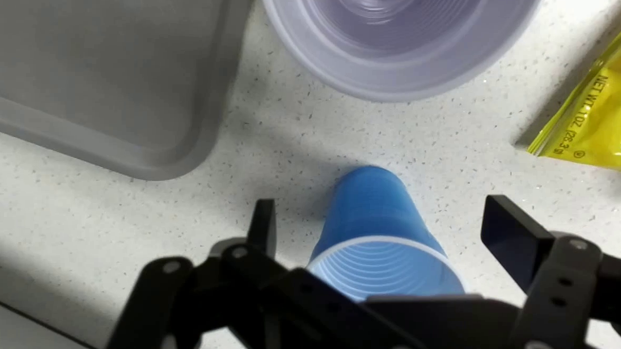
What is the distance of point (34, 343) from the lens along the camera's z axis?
386mm

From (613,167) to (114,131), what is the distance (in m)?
0.355

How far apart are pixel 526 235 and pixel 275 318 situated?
0.291ft

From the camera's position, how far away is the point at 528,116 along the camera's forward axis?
10.40 inches

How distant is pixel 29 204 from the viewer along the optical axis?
0.340 meters

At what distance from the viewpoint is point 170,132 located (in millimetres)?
293

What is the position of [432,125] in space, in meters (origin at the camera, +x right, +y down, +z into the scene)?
(0.085, -0.034, 0.273)

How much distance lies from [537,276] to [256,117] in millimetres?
220

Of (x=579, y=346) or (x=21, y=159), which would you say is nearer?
(x=579, y=346)

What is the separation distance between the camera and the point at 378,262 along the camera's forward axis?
0.846ft

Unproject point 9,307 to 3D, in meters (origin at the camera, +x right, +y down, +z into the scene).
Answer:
(-0.316, 0.140, 0.404)

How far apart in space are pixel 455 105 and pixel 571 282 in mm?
191

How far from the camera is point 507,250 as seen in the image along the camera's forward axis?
14.2 centimetres

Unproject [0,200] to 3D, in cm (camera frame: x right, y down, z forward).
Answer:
(-27.5, 2.4, 34.1)

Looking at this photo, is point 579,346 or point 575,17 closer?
point 579,346

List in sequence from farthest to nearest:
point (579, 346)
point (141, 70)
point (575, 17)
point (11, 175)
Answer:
point (11, 175), point (141, 70), point (575, 17), point (579, 346)

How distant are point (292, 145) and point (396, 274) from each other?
0.117 m

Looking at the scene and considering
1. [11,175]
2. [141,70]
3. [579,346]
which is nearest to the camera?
[579,346]

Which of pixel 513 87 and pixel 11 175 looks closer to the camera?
pixel 513 87

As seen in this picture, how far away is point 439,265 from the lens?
0.215 meters

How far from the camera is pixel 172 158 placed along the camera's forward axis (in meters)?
0.300

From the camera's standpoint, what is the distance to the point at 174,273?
0.104 meters
